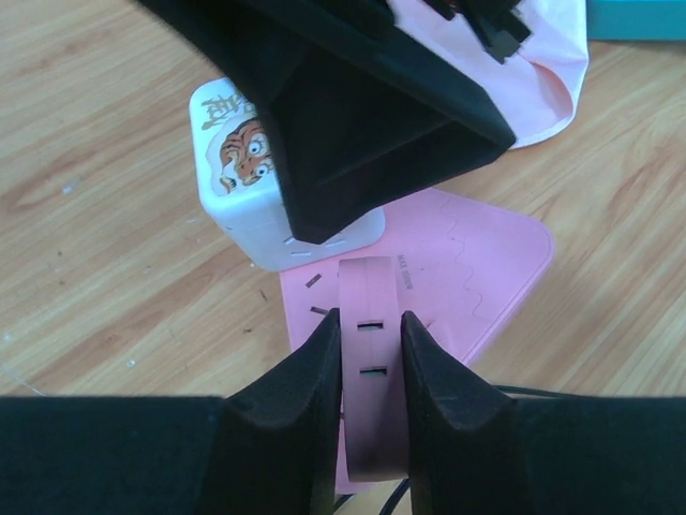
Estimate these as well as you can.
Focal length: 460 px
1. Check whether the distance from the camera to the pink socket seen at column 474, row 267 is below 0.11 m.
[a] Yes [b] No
[b] No
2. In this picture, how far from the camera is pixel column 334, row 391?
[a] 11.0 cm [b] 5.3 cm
[a] 11.0 cm
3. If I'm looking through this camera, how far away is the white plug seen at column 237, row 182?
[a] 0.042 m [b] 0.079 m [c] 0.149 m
[c] 0.149 m
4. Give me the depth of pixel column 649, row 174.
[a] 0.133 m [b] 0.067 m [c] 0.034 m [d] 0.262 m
[d] 0.262 m
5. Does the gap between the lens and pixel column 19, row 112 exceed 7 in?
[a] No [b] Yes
[b] Yes
